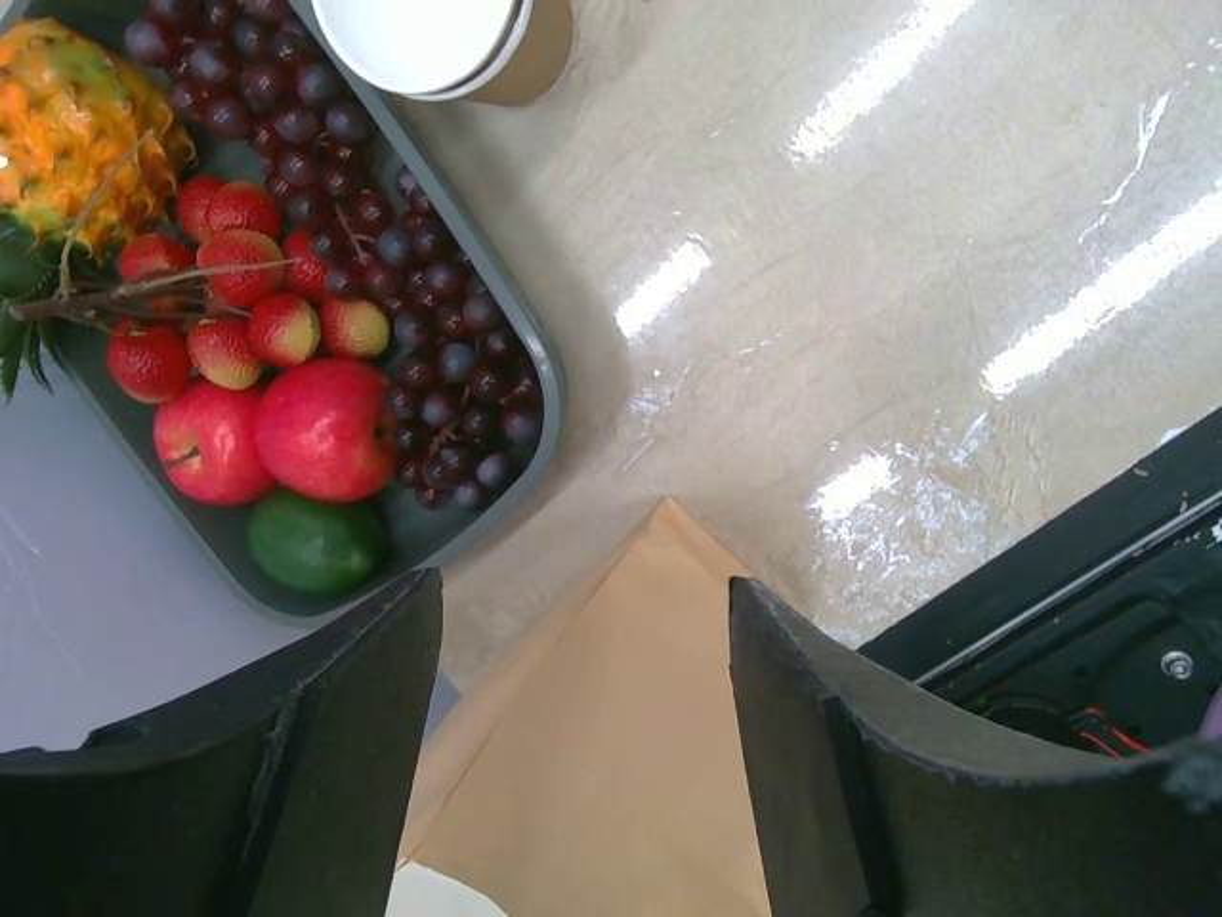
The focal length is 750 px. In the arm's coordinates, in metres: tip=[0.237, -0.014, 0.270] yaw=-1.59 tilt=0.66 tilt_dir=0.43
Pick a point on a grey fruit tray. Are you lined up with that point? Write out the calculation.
Grey fruit tray: at (455, 533)
Spot straight below the gripper: (759, 391)
Offset right in the image ≈ -0.155 m
Offset up in the image ≈ -0.082 m
Image right, in the arm's axes = (cos(yaw), sin(yaw)) = (cos(-1.59), sin(-1.59)) = (-0.019, -1.000)
Image up, in the arm's axes = (-sin(yaw), cos(yaw)) = (1.000, -0.019)
Move = offset right × image right + offset up × image up = -0.155 × (-0.019, -1.000) + (-0.082) × (1.000, -0.019) = (-0.079, 0.157) m
Goal = tip + move = (0.237, -0.014) + (-0.079, 0.157) = (0.158, 0.143) m
Distance to move = √((-0.079)² + 0.157²) = 0.176 m
Lined up (within 0.02 m)? 0.176 ≥ 0.02, so no
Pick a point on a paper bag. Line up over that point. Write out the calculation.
Paper bag: at (583, 782)
Spot straight below the gripper: (759, 391)
Offset right in the image ≈ -0.017 m
Offset up in the image ≈ -0.083 m
Image right, in the arm's axes = (cos(yaw), sin(yaw)) = (cos(-1.59), sin(-1.59)) = (-0.019, -1.000)
Image up, in the arm's axes = (-sin(yaw), cos(yaw)) = (1.000, -0.019)
Move = offset right × image right + offset up × image up = -0.017 × (-0.019, -1.000) + (-0.083) × (1.000, -0.019) = (-0.083, 0.019) m
Goal = tip + move = (0.237, -0.014) + (-0.083, 0.019) = (0.154, 0.005) m
Distance to move = √((-0.083)² + 0.019²) = 0.085 m
Lined up to begin with (within 0.02 m)? 0.085 ≥ 0.02, so no
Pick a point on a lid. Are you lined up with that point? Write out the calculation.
Lid: at (409, 46)
Spot straight below the gripper: (759, 391)
Offset right in the image ≈ -0.127 m
Offset up in the image ≈ 0.144 m
Image right, in the arm's axes = (cos(yaw), sin(yaw)) = (cos(-1.59), sin(-1.59)) = (-0.019, -1.000)
Image up, in the arm's axes = (-sin(yaw), cos(yaw)) = (1.000, -0.019)
Move = offset right × image right + offset up × image up = -0.127 × (-0.019, -1.000) + 0.144 × (1.000, -0.019) = (0.146, 0.124) m
Goal = tip + move = (0.237, -0.014) + (0.146, 0.124) = (0.383, 0.110) m
Distance to move = √(0.146² + 0.124²) = 0.192 m
Lined up (within 0.02 m)? 0.192 ≥ 0.02, so no
